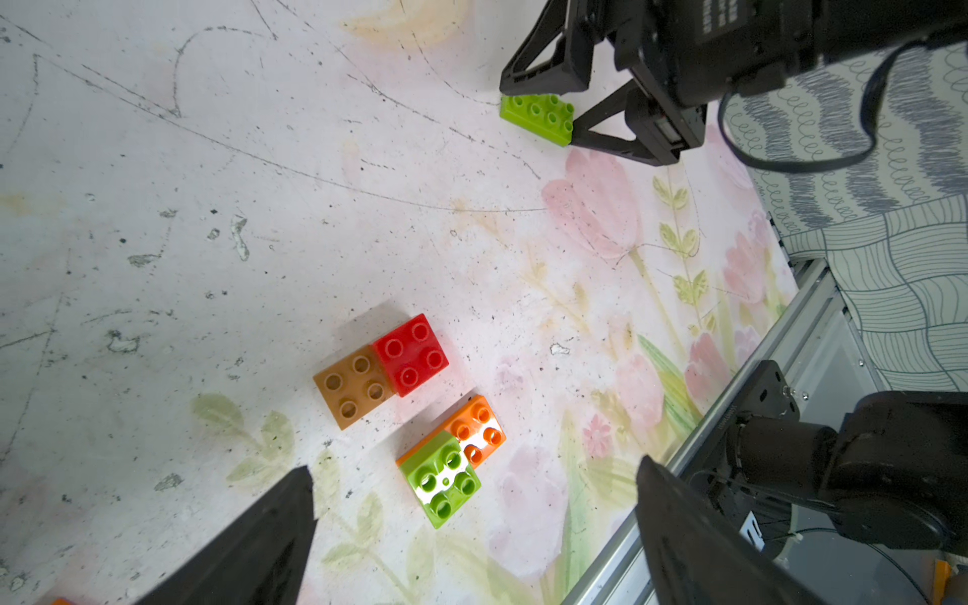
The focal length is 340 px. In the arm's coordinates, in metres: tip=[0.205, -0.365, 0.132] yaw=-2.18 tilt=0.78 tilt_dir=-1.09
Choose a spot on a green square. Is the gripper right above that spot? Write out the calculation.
Green square: at (438, 471)
Going straight down, the gripper lands at: (392, 425)
Offset right in the image ≈ 0.020 m
Offset up in the image ≈ -0.020 m
Image right, in the arm's axes = (cos(yaw), sin(yaw)) = (cos(-2.18), sin(-2.18)) = (-0.572, -0.820)
Image up, in the arm's axes = (-sin(yaw), cos(yaw)) = (0.820, -0.572)
Move = offset right × image right + offset up × image up = 0.020 × (-0.572, -0.820) + (-0.020) × (0.820, -0.572) = (-0.028, -0.005) m
Goal = tip + move = (0.205, -0.365) + (-0.028, -0.005) = (0.177, -0.370) m
Distance to move = √((-0.028)² + (-0.005)²) = 0.028 m
Lined up (within 0.02 m)? 0.028 ≥ 0.02, so no
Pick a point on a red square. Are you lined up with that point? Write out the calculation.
Red square: at (411, 356)
Going straight down, the gripper lands at: (392, 425)
Offset right in the image ≈ 0.003 m
Offset up in the image ≈ 0.038 m
Image right, in the arm's axes = (cos(yaw), sin(yaw)) = (cos(-2.18), sin(-2.18)) = (-0.572, -0.820)
Image up, in the arm's axes = (-sin(yaw), cos(yaw)) = (0.820, -0.572)
Move = offset right × image right + offset up × image up = 0.003 × (-0.572, -0.820) + 0.038 × (0.820, -0.572) = (0.029, -0.024) m
Goal = tip + move = (0.205, -0.365) + (0.029, -0.024) = (0.234, -0.389) m
Distance to move = √(0.029² + (-0.024)²) = 0.038 m
Lined up (within 0.02 m)? 0.038 ≥ 0.02, so no
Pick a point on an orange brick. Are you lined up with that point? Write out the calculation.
Orange brick: at (354, 387)
Going straight down, the gripper lands at: (392, 425)
Offset right in the image ≈ -0.024 m
Offset up in the image ≈ 0.022 m
Image right, in the arm's axes = (cos(yaw), sin(yaw)) = (cos(-2.18), sin(-2.18)) = (-0.572, -0.820)
Image up, in the arm's axes = (-sin(yaw), cos(yaw)) = (0.820, -0.572)
Move = offset right × image right + offset up × image up = -0.024 × (-0.572, -0.820) + 0.022 × (0.820, -0.572) = (0.032, 0.007) m
Goal = tip + move = (0.205, -0.365) + (0.032, 0.007) = (0.237, -0.358) m
Distance to move = √(0.032² + 0.007²) = 0.033 m
Lined up (within 0.02 m)? 0.033 ≥ 0.02, so no
